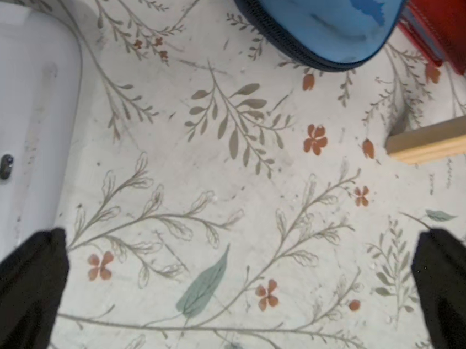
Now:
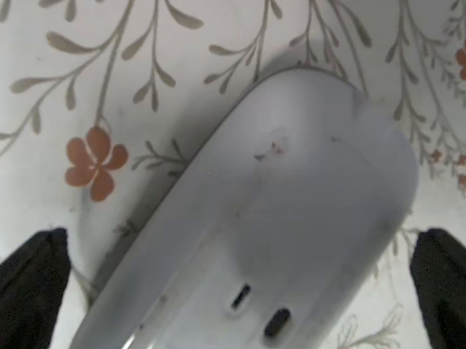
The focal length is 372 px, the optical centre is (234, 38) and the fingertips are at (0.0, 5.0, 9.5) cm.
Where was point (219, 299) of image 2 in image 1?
out of view
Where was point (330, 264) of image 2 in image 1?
[23, 111]
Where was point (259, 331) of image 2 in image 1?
out of view
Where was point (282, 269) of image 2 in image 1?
out of view
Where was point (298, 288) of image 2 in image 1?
[7, 137]
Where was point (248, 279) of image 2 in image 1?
out of view
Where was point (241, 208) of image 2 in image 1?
out of view
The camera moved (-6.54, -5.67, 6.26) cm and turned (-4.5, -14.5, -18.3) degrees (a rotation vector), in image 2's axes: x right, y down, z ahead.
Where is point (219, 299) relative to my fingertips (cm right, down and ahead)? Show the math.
Same point in image 1: out of view, so can't triangulate
Estimated depth ≈ 8.9 cm
Right of the camera ≈ -0.4 cm
Down from the camera ≈ 5.9 cm
Offset = (right, down, depth) - fingertips = (-0.4, 5.9, 8.9) - (0.0, 5.0, 9.5) = (-0.4, 0.9, -0.6) cm
Would closing now pinch that exact spot? yes
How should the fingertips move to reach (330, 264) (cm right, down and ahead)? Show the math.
Same point in image 1: (23, 111)
Lens distortion: small
Corrected for the turn = (23, 111) rotated by (4.5, 14.5, 18.3) degrees = (127, 27)
Parallax in y = 27 - 264 = -237 px
Pixels from centre = 27 - 38 = -11 px
Depth = (focal length × move down - pixels from centre × move ahead) / parallax = (372 × (-5.67) - (-11) × 6.26) / (-237) = (-2109.24 - (-68.86)) / (-237) = -2040.38 / (-237) = 8.6 cm
Right of the camera ≈ 2.2 cm
Down from the camera ≈ 4.9 cm
Offset = (right, down, depth) - fingertips = (2.2, 4.9, 8.6) - (0.0, 5.0, 9.5) = (2.2, -0.1, -0.9) cm
Would closing now pinch that exact spot? maybe
